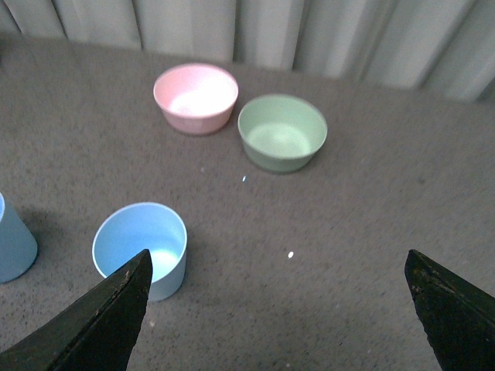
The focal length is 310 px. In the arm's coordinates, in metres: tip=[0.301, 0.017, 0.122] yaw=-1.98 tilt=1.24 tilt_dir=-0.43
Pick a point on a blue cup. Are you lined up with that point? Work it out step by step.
Blue cup: pixel (141, 226)
Spot straight below the gripper: below the image
Gap right in the image ≈ -0.102 m
Gap up in the image ≈ 0.120 m
Image right, in the arm's axes = (cos(yaw), sin(yaw)) = (cos(-1.98), sin(-1.98)) = (-0.398, -0.917)
Image up, in the arm's axes = (-sin(yaw), cos(yaw)) = (0.917, -0.398)
Move = gap right * image right + gap up * image up = -0.102 * (-0.398, -0.917) + 0.120 * (0.917, -0.398) = (0.151, 0.046) m
New position = tip + move = (0.301, 0.017) + (0.151, 0.046) = (0.452, 0.063) m
Length of the move = sqrt(0.151^2 + 0.046^2) = 0.158 m
Lined up (within 0.02 m)? 0.158 >= 0.02, so no
